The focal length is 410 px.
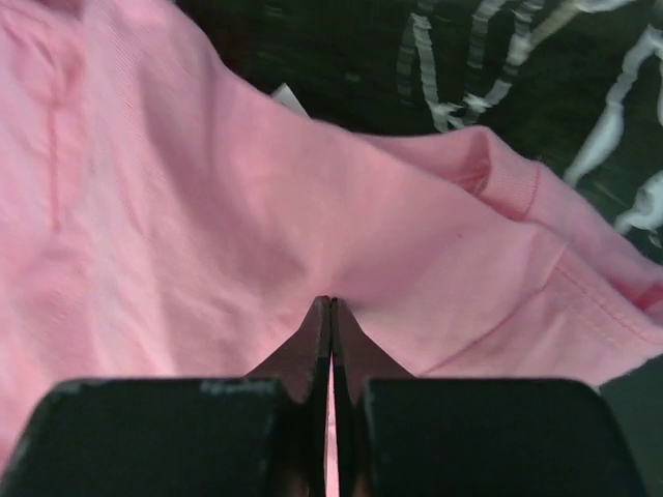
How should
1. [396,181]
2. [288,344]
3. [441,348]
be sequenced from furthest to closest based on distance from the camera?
[441,348]
[396,181]
[288,344]

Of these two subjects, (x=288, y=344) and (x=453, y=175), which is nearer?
(x=288, y=344)

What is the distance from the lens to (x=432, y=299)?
0.14 metres

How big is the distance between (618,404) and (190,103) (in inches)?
7.74

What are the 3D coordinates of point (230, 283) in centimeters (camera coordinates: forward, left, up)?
(14.0, 3.6, -1.0)

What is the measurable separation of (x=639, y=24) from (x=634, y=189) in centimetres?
4.9

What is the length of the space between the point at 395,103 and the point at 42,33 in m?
0.12

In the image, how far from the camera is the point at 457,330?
14.3 centimetres

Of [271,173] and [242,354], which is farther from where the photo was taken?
[242,354]

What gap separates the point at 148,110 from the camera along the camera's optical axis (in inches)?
4.64

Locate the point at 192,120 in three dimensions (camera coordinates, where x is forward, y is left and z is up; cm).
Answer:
(12.1, 4.3, 4.0)

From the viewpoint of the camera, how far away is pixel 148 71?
11.5cm

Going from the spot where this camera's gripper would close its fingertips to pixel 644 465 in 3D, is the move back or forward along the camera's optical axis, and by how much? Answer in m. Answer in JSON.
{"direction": "forward", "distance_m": 0.025}

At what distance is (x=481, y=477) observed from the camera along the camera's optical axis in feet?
0.10

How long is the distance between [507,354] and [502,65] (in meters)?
0.10

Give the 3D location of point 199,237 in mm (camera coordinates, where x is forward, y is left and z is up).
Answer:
(133, 45, 5)

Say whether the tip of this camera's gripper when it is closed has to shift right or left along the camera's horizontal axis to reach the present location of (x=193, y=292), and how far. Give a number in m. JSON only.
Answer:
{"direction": "left", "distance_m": 0.048}

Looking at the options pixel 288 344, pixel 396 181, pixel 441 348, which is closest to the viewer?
pixel 288 344

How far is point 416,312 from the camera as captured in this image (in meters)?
0.14

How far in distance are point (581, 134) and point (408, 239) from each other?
65mm

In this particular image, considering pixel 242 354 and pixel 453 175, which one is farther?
pixel 242 354

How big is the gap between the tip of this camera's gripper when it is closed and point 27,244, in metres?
0.12

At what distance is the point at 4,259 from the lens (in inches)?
6.15

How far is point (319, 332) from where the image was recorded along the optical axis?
0.11 metres

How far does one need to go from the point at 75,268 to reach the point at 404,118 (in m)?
0.13

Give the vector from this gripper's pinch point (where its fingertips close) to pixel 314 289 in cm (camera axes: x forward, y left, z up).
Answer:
(-0.8, 0.6, 0.7)

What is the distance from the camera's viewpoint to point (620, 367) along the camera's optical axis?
0.14 meters
